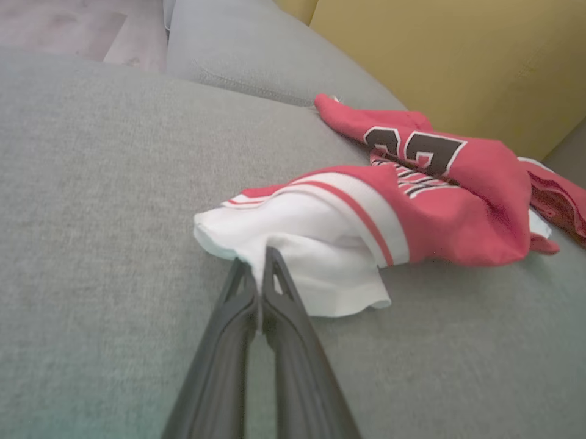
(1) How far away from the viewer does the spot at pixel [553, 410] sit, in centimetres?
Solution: 17.6
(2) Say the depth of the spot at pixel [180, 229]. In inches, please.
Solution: 6.0
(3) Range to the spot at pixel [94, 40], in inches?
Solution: 51.2
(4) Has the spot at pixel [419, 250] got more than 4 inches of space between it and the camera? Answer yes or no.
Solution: yes
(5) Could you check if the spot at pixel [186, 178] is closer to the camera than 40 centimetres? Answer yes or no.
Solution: yes
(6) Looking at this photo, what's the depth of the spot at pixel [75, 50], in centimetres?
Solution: 115.7
